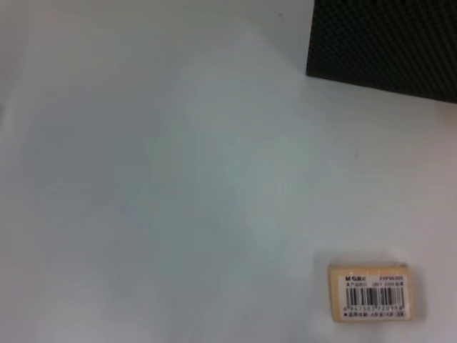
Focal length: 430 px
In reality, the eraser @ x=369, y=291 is 2.2 centimetres wide.
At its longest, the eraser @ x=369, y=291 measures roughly 3.2 centimetres.
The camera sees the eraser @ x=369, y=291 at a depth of 17.3 centimetres.
